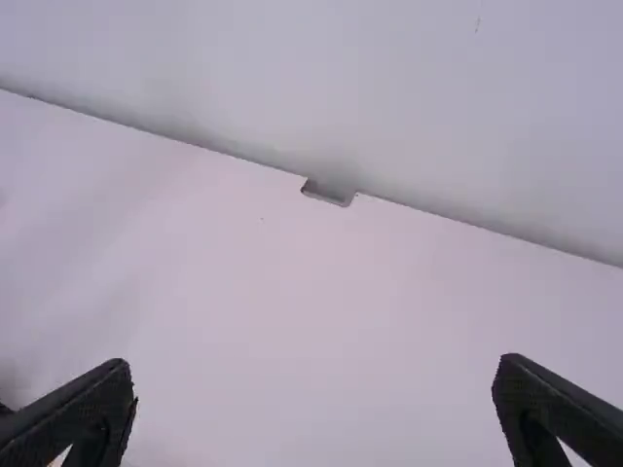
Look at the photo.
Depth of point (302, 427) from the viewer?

29.9 cm

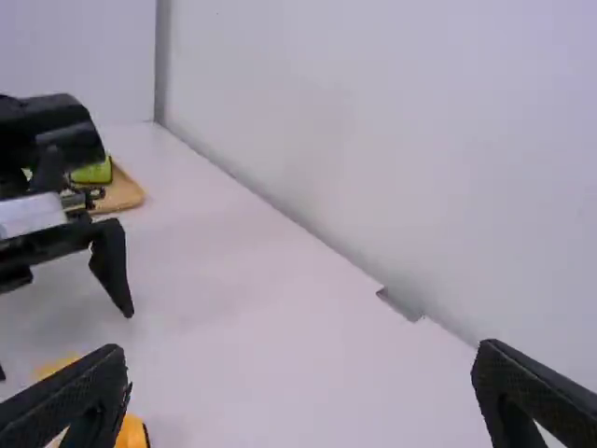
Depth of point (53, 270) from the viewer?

41.0 cm

